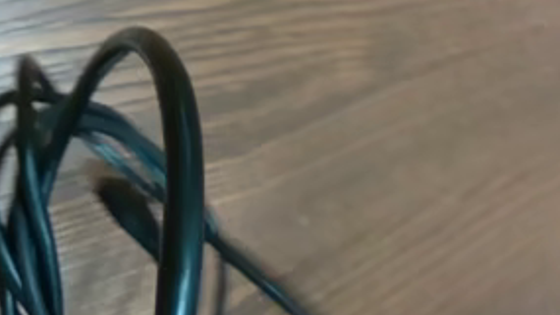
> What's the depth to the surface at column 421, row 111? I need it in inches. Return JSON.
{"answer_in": 17.9}
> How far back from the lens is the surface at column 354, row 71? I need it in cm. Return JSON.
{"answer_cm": 42.0}
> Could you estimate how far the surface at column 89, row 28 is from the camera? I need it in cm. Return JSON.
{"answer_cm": 31.7}
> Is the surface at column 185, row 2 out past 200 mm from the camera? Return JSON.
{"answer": true}
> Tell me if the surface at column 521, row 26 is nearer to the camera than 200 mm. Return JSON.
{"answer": false}
